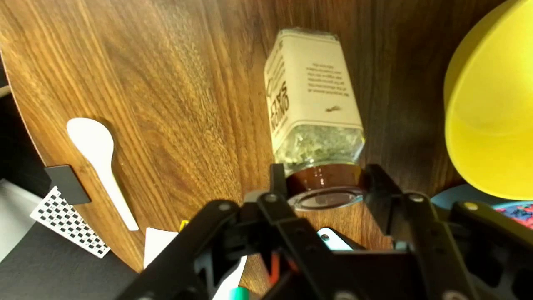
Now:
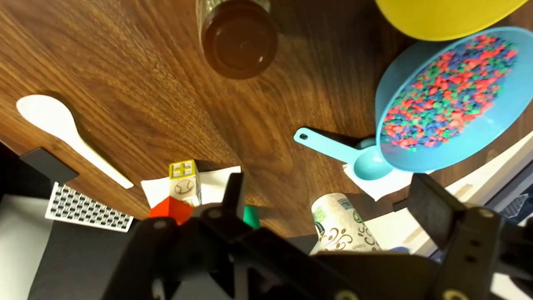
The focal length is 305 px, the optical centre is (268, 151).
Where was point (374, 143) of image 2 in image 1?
hidden
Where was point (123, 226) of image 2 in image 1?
[100, 250]
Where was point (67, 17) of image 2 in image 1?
[151, 64]
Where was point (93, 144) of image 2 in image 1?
[118, 178]
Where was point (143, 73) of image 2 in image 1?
[196, 131]
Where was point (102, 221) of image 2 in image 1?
[82, 239]
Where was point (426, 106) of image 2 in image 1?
hidden
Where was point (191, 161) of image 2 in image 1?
hidden
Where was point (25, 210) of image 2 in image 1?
[15, 201]
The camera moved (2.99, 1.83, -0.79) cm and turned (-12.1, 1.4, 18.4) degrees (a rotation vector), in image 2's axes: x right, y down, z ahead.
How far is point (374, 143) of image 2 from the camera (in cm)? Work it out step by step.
Match in image 1: hidden, so can't triangulate
Estimated depth ≈ 39.8 cm
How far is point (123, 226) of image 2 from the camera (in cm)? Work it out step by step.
Match in image 1: (100, 250)
Lens distortion: small
Corrected for the turn = (100, 250) rotated by (12.1, -1.4, -18.4) degrees = (129, 230)
Parallax in x = 129 - 123 = 6 px, too small to triangulate
Estimated depth ≈ 130.6 cm
